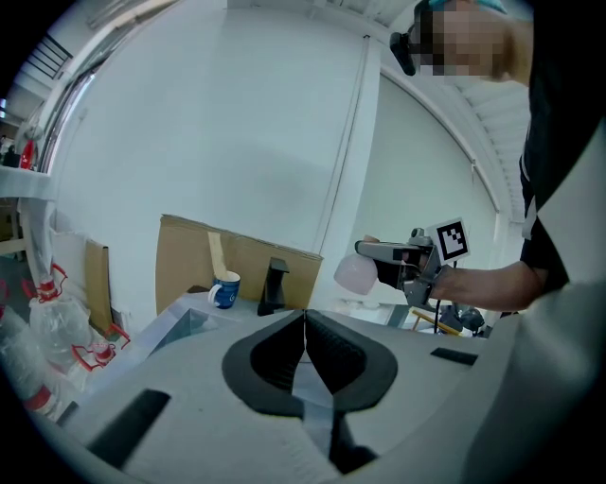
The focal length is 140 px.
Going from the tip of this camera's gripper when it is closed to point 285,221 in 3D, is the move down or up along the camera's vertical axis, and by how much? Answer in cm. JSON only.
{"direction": "up", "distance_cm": 12.0}

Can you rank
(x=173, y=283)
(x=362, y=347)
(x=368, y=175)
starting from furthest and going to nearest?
(x=368, y=175) → (x=173, y=283) → (x=362, y=347)

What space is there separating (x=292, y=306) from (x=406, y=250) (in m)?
0.42

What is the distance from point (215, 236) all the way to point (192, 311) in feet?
0.72

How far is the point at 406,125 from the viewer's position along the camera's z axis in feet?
2.58

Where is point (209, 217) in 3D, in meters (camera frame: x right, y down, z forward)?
(-0.326, -0.078, 0.446)

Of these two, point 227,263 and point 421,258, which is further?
point 227,263

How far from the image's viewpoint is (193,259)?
42.0 cm

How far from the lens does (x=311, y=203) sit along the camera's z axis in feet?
1.69

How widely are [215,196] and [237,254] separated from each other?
0.22 metres

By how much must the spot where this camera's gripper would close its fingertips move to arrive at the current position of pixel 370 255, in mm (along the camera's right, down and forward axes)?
(111, -26, 127)

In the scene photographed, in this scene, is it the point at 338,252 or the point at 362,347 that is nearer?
the point at 362,347

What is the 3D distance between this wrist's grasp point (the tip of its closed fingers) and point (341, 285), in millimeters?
162

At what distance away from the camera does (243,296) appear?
0.46 m

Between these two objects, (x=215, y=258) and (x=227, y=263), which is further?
(x=227, y=263)

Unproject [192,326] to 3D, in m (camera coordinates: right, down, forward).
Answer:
(-0.309, 0.243, 0.305)

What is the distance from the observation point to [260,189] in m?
0.47

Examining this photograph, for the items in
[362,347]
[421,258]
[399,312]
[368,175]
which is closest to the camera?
[362,347]

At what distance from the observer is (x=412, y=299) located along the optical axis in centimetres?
20.5

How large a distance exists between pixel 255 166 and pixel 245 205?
0.14 meters

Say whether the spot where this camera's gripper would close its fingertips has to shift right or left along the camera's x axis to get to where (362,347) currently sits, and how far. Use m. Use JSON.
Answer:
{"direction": "right", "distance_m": 0.018}

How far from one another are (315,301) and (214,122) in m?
0.81

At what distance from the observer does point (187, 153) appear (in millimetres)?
401

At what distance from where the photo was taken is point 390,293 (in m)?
0.88

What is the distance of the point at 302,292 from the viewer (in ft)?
1.65

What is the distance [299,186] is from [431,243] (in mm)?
432

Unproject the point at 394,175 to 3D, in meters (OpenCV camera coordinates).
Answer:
(0.598, -0.426, 0.797)
